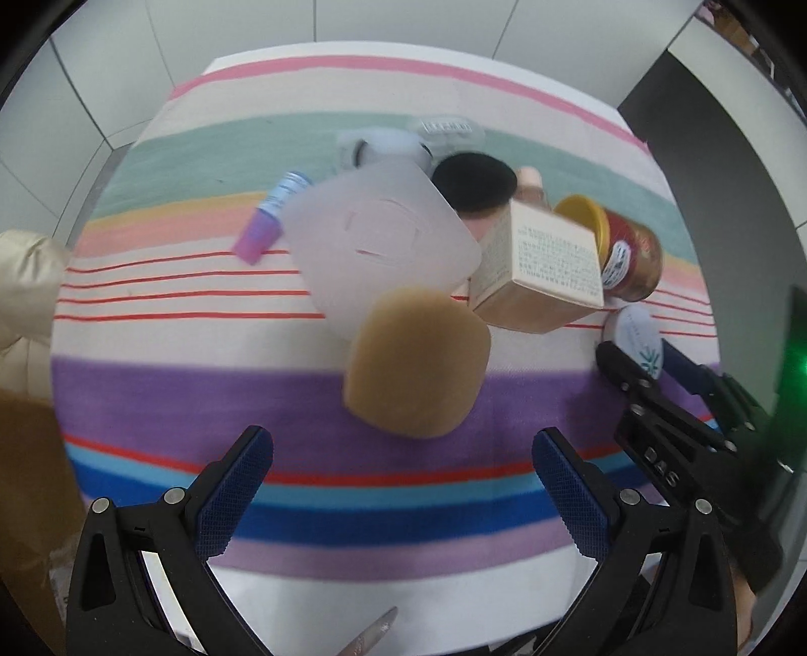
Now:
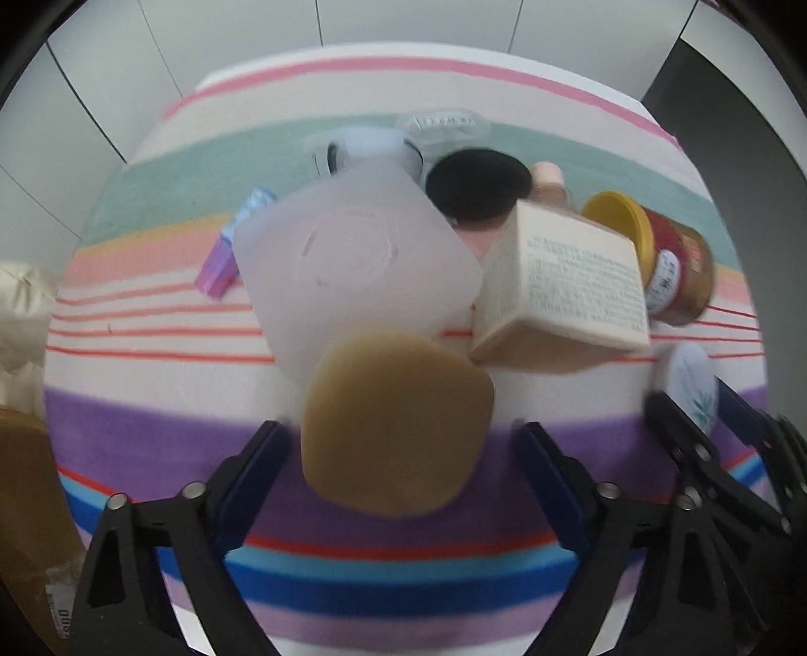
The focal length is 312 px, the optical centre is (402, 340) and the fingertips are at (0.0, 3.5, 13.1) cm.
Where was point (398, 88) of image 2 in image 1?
[403, 90]
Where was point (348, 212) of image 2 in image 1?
[380, 199]
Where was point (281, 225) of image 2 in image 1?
[325, 205]
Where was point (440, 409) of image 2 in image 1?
[457, 347]
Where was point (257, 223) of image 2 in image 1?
[303, 202]
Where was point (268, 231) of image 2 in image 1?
[313, 209]
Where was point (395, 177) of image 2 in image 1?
[416, 175]
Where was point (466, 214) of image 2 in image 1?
[464, 206]
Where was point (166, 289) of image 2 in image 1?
[198, 257]
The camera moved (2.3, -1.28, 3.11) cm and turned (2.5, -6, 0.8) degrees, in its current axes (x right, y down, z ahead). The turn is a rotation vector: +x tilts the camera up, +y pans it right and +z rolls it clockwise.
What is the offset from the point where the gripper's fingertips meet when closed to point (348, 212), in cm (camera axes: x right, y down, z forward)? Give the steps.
Same point in image 1: (380, 199)
Lens distortion: small
Without the rotation = (380, 199) rotated by (-2.5, 6, -0.8) degrees = (411, 215)
Parallax in x = 411 - 348 = 63 px
Pixels from centre = 411 - 402 = 9 px
Depth = (focal length * move right - pixels from centre * move ahead) / parallax = (312 * 2.3 - 9 * 3.11) / 63 = (717.6 - 27.99) / 63 = 689.61 / 63 = 10.9 cm
Right of the camera ≈ -2.0 cm
Down from the camera ≈ -4.9 cm
Offset = (right, down, depth) - fingertips = (-2.0, -4.9, 10.9) - (0.0, 3.5, 13.1) = (-2.0, -8.4, -2.2) cm
Between the fingers? no
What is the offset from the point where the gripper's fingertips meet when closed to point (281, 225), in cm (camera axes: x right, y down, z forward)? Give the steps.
Same point in image 1: (325, 205)
Lens distortion: large, but it mostly cancels out here
Without the rotation = (325, 205) rotated by (-2.5, 6, -0.8) degrees = (358, 224)
Parallax in x = 358 - 281 = 77 px
Pixels from centre = 358 - 402 = -44 px
Depth = (focal length * move right - pixels from centre * move ahead) / parallax = (312 * 2.3 - (-44) * 3.11) / 77 = (717.6 - (-136.84)) / 77 = 854.44 / 77 = 11.1 cm
Right of the camera ≈ -4.8 cm
Down from the camera ≈ -4.6 cm
Offset = (right, down, depth) - fingertips = (-4.8, -4.6, 11.1) - (0.0, 3.5, 13.1) = (-4.8, -8.1, -2.0) cm
Between the fingers? no
